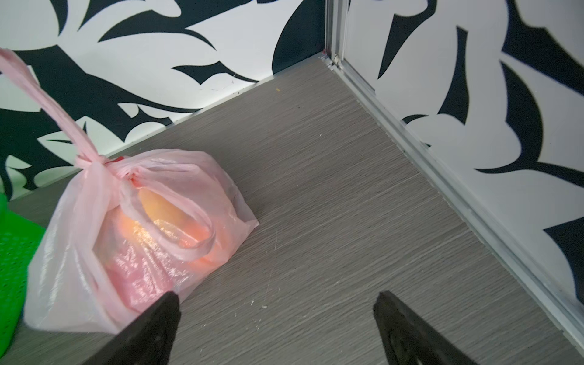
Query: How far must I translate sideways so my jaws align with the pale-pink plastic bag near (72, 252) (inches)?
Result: 8.8 inches to the left
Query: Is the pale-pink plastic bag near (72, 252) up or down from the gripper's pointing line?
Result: down
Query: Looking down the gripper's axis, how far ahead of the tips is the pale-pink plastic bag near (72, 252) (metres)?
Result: 0.097 metres
